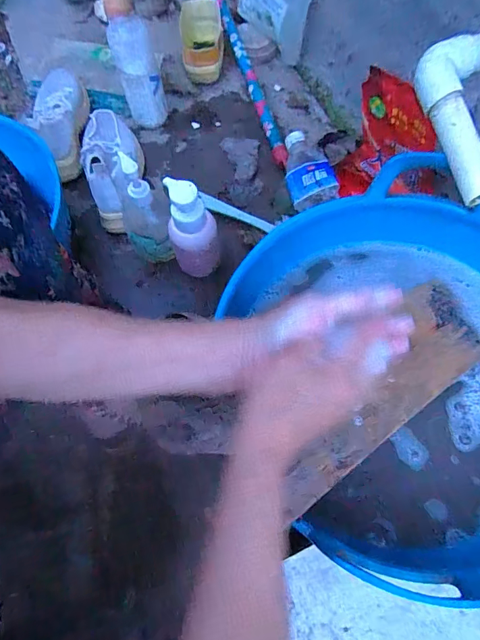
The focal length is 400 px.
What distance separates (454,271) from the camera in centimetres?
50.1

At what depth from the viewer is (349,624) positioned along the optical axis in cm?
43.5

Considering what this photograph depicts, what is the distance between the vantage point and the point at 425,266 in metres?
0.506

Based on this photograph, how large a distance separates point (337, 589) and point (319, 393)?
357mm

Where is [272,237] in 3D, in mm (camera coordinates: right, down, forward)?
(39, -86, 458)

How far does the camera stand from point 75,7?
0.988m

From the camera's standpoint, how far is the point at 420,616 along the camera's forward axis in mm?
438

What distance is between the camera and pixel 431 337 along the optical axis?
443mm

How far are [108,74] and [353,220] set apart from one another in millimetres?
672

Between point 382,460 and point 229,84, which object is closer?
point 382,460

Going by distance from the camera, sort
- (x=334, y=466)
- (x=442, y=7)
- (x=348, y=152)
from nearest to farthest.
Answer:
(x=334, y=466) → (x=442, y=7) → (x=348, y=152)

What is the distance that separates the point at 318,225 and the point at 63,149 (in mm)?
470

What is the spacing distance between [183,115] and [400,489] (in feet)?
2.535

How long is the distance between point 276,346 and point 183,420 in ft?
0.385

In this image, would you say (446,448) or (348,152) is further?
(348,152)

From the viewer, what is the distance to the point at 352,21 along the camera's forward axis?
0.727 meters

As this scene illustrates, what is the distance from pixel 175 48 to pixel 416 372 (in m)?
0.820

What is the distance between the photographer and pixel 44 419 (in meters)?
0.359

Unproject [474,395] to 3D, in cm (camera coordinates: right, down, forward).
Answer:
(26.5, 8.9, 42.8)

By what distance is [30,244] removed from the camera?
0.316 metres

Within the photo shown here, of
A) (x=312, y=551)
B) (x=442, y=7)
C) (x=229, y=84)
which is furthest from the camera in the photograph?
(x=229, y=84)

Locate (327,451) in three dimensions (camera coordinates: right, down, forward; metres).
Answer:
(0.081, 0.121, 0.342)

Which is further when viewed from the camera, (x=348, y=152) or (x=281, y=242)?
(x=348, y=152)
